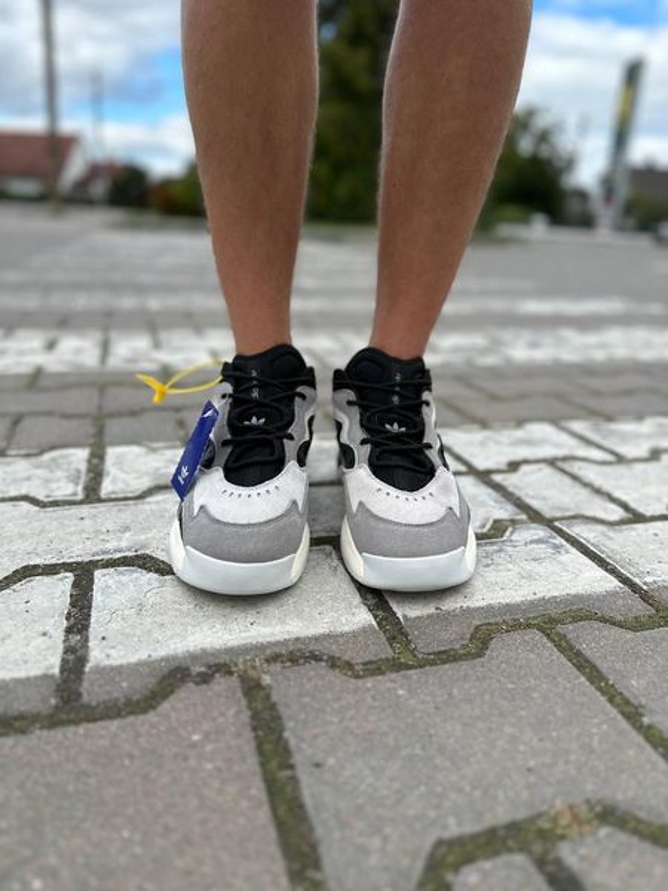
1. Looking at this photo, what's the depth of the paving stone seen at (x=218, y=625)? Use meters.
The camera is separated from the paving stone seen at (x=218, y=625) by 0.814 m.
2. the yellow tag seen at (x=175, y=379) further from lens than point (x=184, y=725)
(yes/no)
Yes.
3. Is distance camera to the blue hang tag seen at (x=195, y=450) smaller than 0.43 m? (yes/no)
No.
